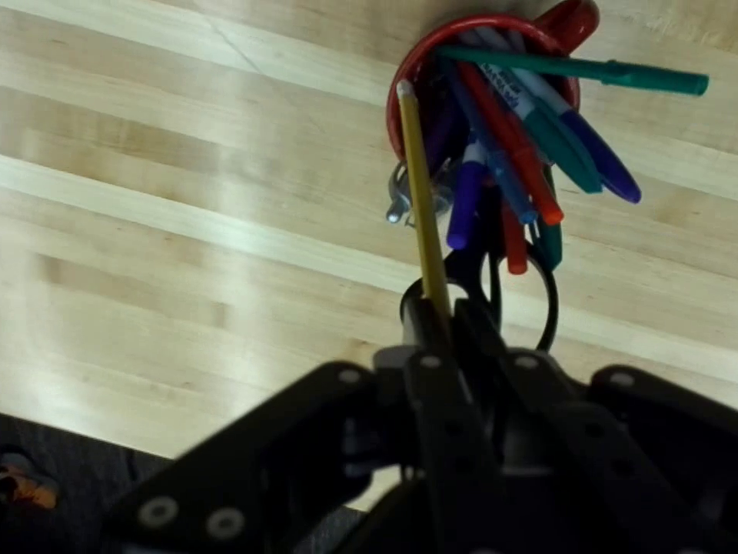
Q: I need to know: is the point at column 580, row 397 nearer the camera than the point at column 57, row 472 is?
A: Yes
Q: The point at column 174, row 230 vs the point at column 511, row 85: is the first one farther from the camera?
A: Yes
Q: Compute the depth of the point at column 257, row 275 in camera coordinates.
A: 44.2 cm
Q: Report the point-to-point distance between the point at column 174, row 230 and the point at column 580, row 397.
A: 36.9 cm
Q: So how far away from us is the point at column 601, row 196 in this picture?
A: 38.3 cm
